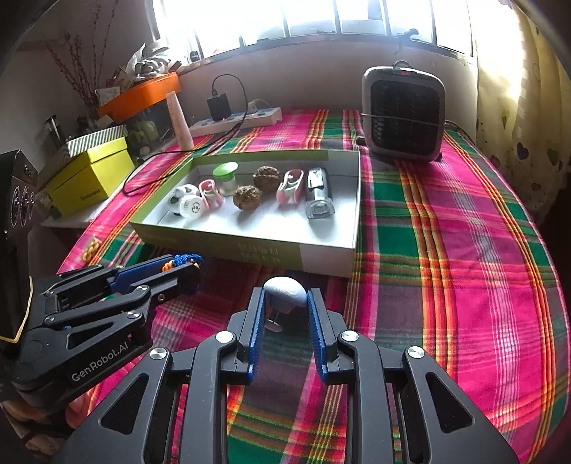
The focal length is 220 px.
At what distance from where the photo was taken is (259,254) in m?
0.17

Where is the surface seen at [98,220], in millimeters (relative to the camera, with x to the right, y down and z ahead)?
(-365, -37, 319)

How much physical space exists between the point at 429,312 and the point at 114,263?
1.123 feet

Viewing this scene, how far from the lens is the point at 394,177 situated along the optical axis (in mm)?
242

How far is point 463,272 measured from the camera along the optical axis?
141mm

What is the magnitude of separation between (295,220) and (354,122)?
0.33m

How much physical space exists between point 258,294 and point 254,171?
21.7 cm

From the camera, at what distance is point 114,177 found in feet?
1.31

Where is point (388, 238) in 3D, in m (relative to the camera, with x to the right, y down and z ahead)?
(0.094, -0.001, 0.182)

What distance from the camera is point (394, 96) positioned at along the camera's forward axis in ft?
0.68

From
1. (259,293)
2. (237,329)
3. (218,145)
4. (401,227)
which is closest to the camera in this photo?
(237,329)

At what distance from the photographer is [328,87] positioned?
1.588ft

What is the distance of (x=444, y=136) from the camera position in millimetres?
330

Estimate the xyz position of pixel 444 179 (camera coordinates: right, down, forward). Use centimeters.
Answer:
(21.6, -8.0, 22.9)

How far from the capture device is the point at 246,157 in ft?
0.91

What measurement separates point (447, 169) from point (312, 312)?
30.4 centimetres

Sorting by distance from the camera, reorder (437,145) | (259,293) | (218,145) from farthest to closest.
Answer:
(218,145), (437,145), (259,293)

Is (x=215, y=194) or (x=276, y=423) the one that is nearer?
(x=276, y=423)

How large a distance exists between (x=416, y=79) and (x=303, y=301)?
28.5cm

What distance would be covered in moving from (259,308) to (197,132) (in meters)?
0.55

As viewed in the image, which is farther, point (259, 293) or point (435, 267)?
point (435, 267)

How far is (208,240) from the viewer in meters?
0.18

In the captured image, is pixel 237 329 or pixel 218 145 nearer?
pixel 237 329
